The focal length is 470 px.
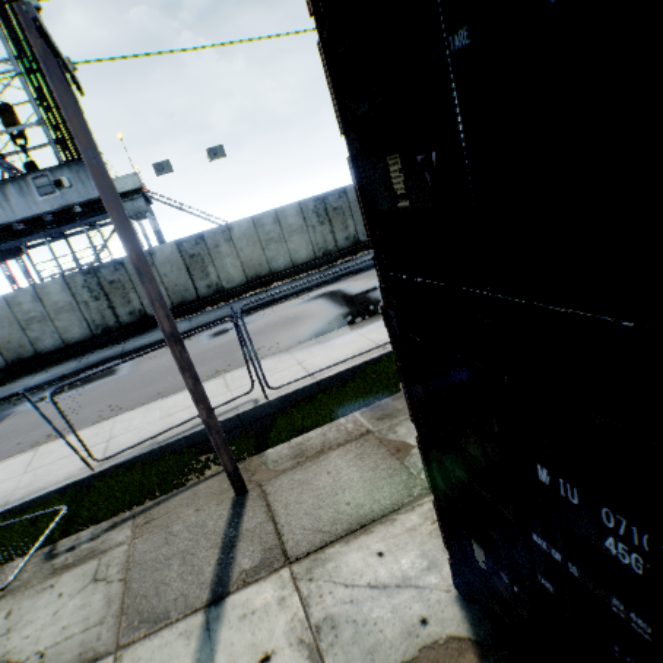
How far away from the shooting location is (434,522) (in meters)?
5.40

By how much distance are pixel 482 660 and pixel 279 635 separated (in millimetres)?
1995

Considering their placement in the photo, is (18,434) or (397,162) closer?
(397,162)

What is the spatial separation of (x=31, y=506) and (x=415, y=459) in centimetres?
772

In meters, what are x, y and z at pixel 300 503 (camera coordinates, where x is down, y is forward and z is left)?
(2.46, 6.49, 0.45)

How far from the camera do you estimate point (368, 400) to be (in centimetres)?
901

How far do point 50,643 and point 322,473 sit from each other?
3.90 metres

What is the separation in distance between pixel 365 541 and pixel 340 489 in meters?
1.13

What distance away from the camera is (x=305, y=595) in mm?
4933

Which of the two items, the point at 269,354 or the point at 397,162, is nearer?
the point at 397,162

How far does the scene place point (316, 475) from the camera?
702 cm

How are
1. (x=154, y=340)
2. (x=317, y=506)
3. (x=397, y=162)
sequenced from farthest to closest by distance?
(x=154, y=340), (x=317, y=506), (x=397, y=162)

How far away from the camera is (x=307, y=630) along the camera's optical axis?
4516 millimetres

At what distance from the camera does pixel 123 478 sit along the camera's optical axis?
8.72 meters

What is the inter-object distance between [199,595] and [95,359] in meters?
16.3

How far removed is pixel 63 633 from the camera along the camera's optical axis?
5446 millimetres

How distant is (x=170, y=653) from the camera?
4727 mm

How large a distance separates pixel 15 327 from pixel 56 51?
19.0 metres

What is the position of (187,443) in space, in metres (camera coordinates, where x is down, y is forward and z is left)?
(2.41, 9.83, 3.06)

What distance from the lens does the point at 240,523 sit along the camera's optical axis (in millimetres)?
6448

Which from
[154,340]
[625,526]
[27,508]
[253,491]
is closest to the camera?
[625,526]

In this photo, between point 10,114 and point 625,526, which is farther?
point 10,114

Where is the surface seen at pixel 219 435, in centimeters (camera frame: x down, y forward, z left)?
(156, 679, 164)
